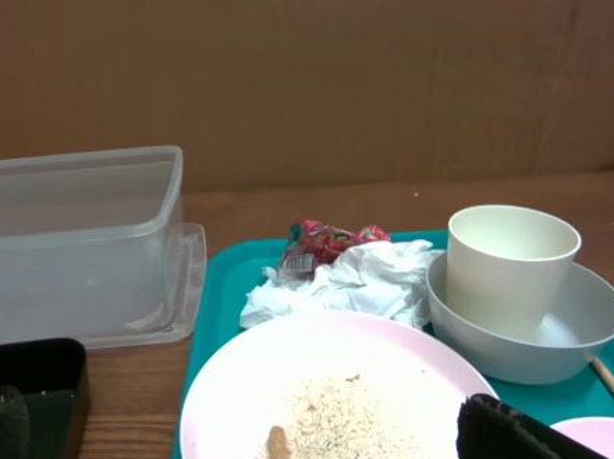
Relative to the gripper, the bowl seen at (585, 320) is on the right.
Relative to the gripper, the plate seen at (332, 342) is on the right.
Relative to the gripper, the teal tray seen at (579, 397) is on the right.
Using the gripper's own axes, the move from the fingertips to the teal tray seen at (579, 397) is 21 centimeters right, 13 centimeters down and 14 centimeters forward.
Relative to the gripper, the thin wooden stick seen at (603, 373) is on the right.
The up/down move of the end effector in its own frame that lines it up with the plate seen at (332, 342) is 13 centimeters down.
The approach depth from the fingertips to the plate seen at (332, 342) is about 19 centimeters.
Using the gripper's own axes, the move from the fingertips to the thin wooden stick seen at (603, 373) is 23 centimeters right, 13 centimeters down and 16 centimeters forward.
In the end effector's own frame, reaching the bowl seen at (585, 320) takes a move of 23 centimeters right, 11 centimeters down and 19 centimeters forward.
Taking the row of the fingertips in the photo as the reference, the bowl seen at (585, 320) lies above it.
